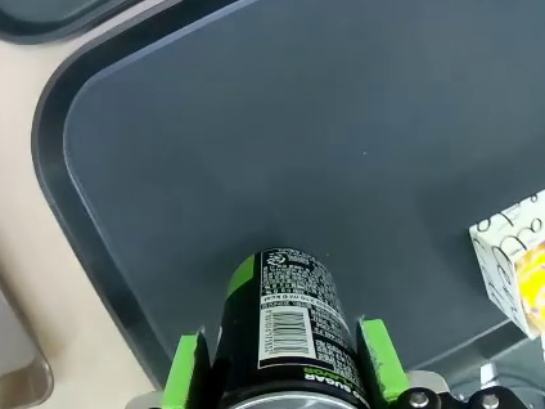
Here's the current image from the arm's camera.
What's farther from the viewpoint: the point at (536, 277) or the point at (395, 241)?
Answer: the point at (395, 241)
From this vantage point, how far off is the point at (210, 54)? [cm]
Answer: about 22.8 centimetres
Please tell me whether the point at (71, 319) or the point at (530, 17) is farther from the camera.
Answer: the point at (71, 319)
